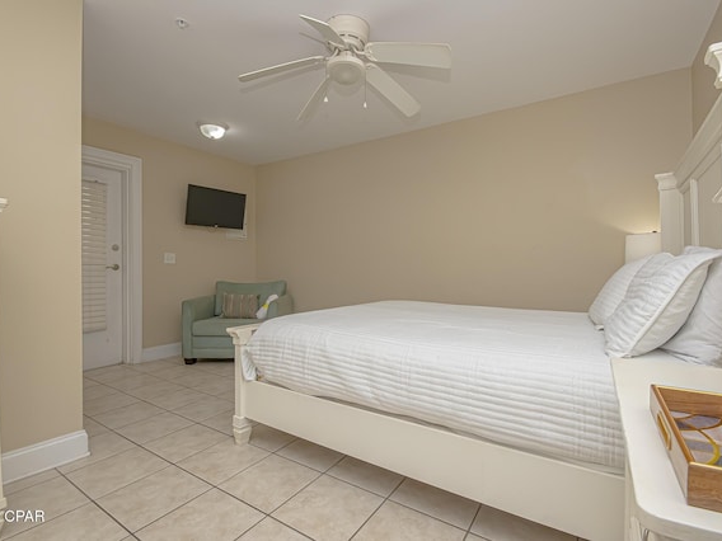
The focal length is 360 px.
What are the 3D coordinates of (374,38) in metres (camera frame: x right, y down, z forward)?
(0.08, -1.41, 2.21)

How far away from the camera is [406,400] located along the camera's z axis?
1415mm

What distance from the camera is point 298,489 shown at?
166 centimetres

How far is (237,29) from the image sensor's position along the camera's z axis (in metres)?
2.16

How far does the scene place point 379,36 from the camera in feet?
7.19

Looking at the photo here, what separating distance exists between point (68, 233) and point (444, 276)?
2.90 meters

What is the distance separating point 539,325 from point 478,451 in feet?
2.72

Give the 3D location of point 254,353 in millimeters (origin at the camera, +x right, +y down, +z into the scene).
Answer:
(-569, 447, 1940)

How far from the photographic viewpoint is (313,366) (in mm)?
1696

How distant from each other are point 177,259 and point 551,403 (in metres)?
4.12

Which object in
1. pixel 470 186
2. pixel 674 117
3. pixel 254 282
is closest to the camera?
pixel 674 117

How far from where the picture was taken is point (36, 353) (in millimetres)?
1777

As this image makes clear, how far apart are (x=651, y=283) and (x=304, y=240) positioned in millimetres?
3789

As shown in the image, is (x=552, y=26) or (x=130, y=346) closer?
(x=552, y=26)

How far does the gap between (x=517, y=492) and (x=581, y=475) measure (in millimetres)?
218

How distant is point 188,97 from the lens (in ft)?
9.87

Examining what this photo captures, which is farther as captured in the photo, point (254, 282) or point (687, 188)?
point (254, 282)

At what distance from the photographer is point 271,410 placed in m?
1.90

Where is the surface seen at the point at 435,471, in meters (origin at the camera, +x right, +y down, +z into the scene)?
(0.29, 0.78, 1.40)

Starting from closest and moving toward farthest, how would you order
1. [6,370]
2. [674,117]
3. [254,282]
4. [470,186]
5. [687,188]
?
1. [6,370]
2. [687,188]
3. [674,117]
4. [470,186]
5. [254,282]

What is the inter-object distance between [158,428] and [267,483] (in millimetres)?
1026

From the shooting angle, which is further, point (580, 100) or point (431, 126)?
point (431, 126)

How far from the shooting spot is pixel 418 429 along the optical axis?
1.44 meters
